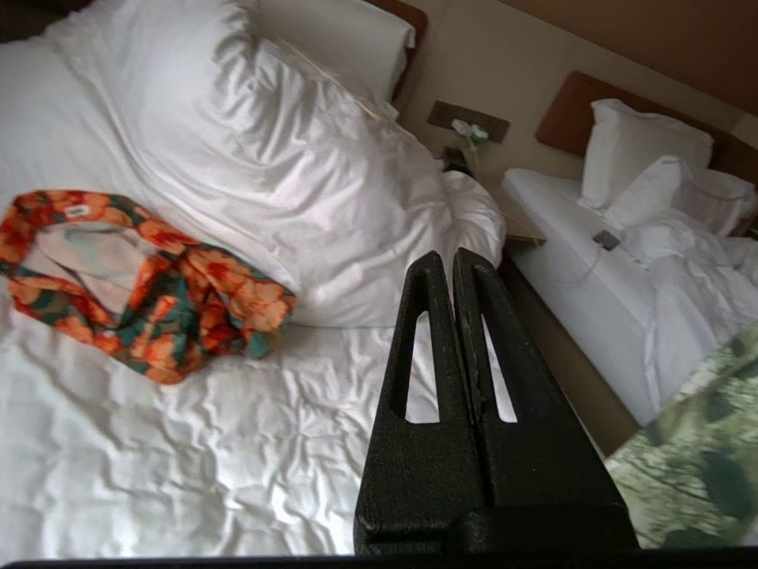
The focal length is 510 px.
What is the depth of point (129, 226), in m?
0.783
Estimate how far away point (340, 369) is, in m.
0.869
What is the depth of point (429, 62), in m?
1.682
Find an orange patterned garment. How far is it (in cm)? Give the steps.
Location: (144, 291)
Endpoints: (3, 218), (265, 353)
Size in pixels = √((265 - 3)² + (353 - 218)²) = 295 px
Physical size ≈ 44.2 cm
Depth = focal length · physical size / size in pixels = 510 · 44.2 / 295 = 76.4 cm
